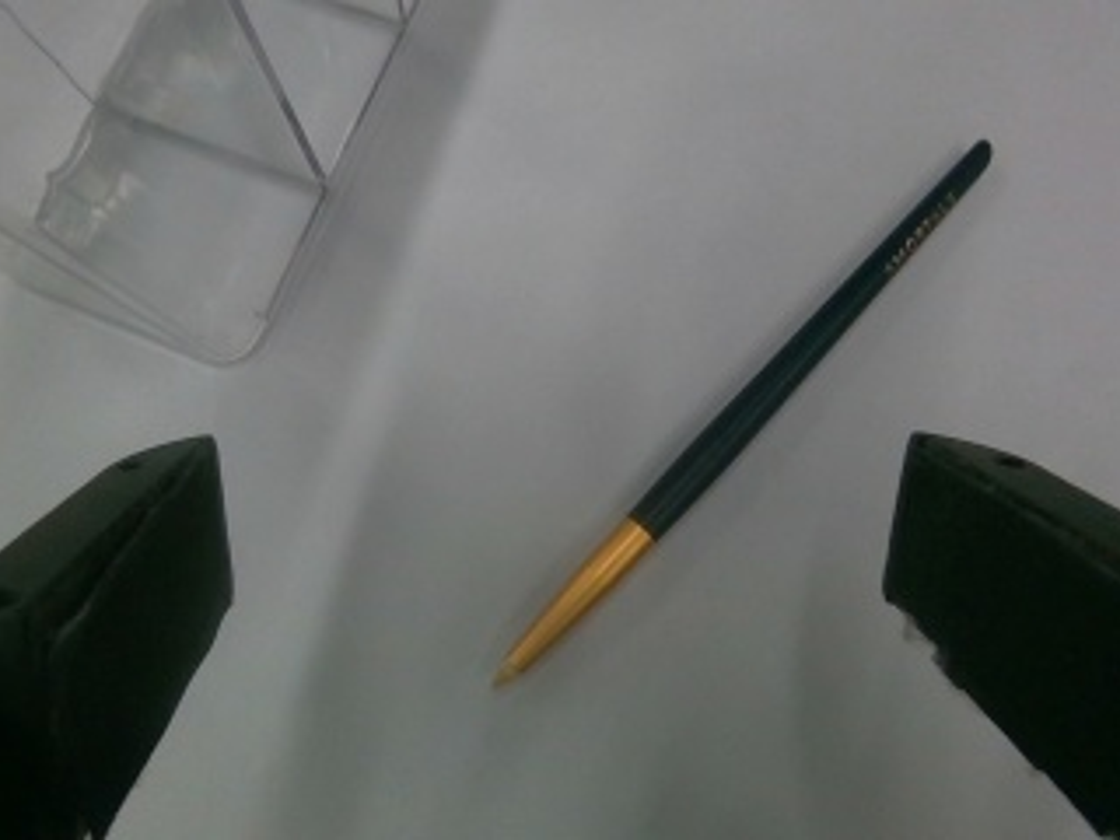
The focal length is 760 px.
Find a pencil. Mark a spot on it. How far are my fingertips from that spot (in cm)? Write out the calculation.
Where the fingertips would meet: at (548, 470), depth ≈ 11.4 cm
Pencil: at (680, 484), depth ≈ 14.6 cm
Forward = object depth - fingertip depth = 14.6 - 11.4 = 3.2 cm
Right of the fingertips ≈ 2.8 cm
Down from the fingertips ≈ 0.5 cm
Distance = sqrt(forward^2 + right^2 + down^2) = sqrt(3.2^2 + 2.8^2 + 0.5^2) = 4.3 cm
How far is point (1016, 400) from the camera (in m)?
0.151
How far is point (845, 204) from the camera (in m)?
0.159
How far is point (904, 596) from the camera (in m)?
0.091
